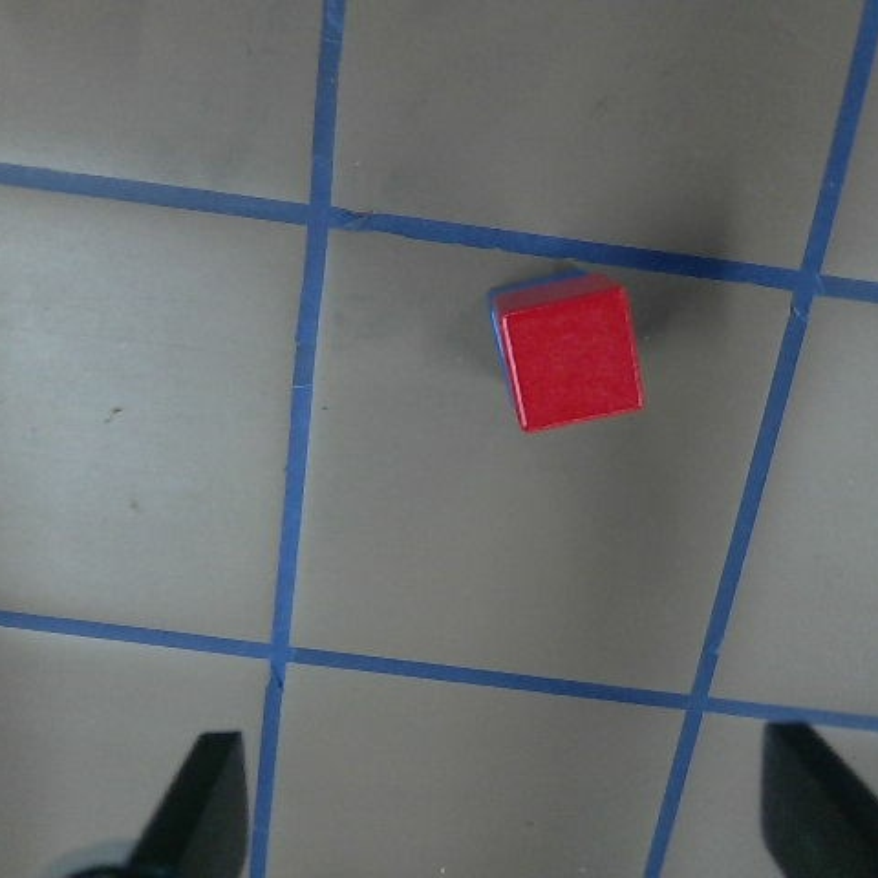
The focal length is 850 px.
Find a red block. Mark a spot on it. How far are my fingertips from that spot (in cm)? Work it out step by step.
Where the fingertips would meet: pixel (497, 745), depth ≈ 16.0 cm
Red block: pixel (564, 328), depth ≈ 32.5 cm
Forward = object depth − fingertip depth = 32.5 − 16.0 = 16.5 cm
Right of the fingertips ≈ 3.7 cm
Down from the fingertips ≈ -10.0 cm
Distance = √(forward² + right² + down²) = √(16.5² + 3.7² + (-10.0)²) = 19.6 cm
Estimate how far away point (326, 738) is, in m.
0.49
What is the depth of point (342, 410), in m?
0.43
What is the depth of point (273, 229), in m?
0.41
